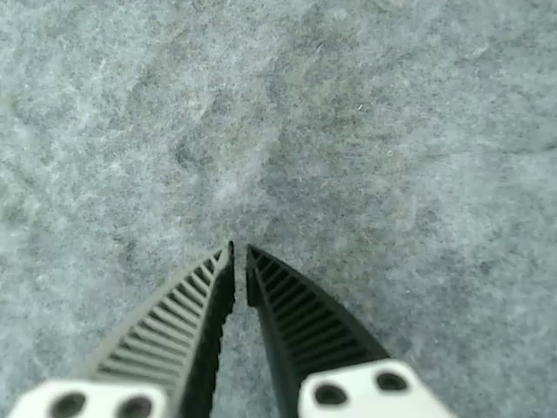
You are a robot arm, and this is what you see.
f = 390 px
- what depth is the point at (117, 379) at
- 7.9 cm.
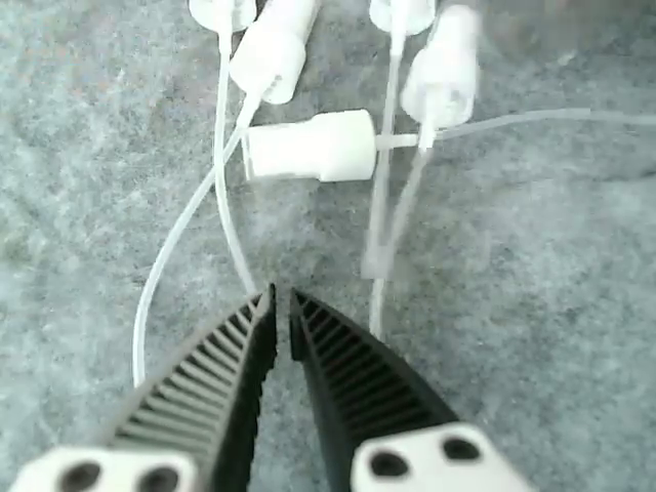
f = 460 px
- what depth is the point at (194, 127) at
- 15.5 cm.
